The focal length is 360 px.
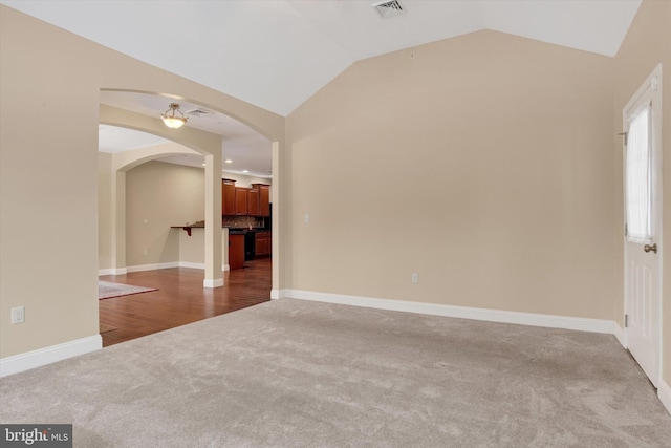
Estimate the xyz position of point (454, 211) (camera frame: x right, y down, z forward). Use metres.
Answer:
(1.44, -0.15, 4.30)

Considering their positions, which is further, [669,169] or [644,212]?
[644,212]

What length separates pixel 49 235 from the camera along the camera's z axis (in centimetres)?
291

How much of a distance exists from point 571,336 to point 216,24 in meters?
4.71

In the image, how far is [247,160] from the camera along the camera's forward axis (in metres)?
9.25

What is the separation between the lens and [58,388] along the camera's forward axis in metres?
2.43

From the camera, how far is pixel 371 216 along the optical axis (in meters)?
4.85

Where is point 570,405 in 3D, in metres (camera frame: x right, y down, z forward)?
(1.46, 1.12, 2.20)

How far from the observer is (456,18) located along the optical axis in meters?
3.93

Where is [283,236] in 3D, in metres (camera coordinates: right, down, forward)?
(-0.80, 0.19, 5.45)

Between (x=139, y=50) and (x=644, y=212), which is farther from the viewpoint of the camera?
(x=139, y=50)

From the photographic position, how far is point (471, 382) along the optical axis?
2.53 m

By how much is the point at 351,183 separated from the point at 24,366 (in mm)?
3844

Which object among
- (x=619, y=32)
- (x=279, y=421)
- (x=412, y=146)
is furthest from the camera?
(x=412, y=146)

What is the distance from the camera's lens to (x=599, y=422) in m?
2.02

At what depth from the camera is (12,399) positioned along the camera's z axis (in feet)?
7.50

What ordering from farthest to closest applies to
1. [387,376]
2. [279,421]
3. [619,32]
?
[619,32] > [387,376] > [279,421]

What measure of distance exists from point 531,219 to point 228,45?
381 cm

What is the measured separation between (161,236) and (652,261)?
9469mm

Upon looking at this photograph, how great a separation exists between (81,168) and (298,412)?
109 inches

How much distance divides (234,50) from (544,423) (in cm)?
429

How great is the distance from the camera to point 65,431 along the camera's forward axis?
6.30ft

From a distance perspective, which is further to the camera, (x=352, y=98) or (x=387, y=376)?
(x=352, y=98)
